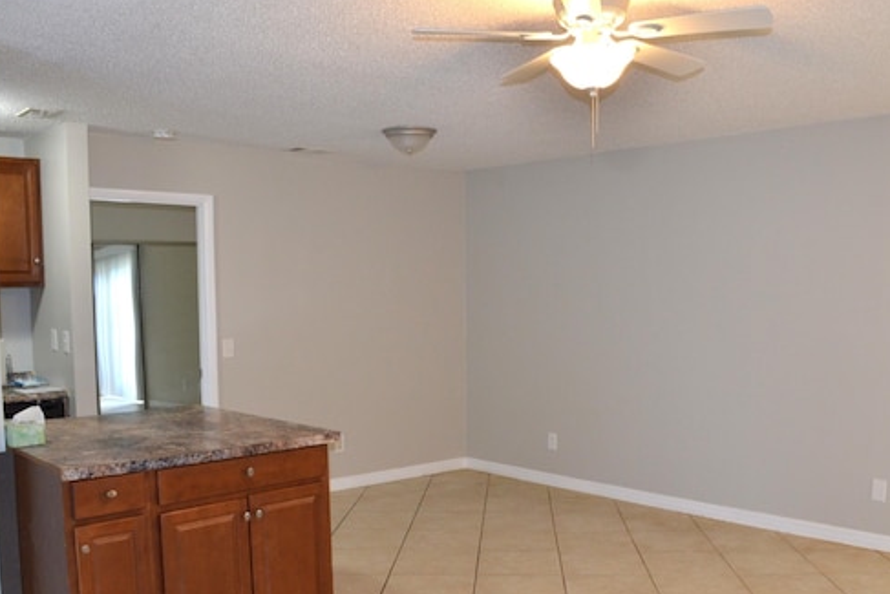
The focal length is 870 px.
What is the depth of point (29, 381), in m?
4.832
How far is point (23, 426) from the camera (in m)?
3.072
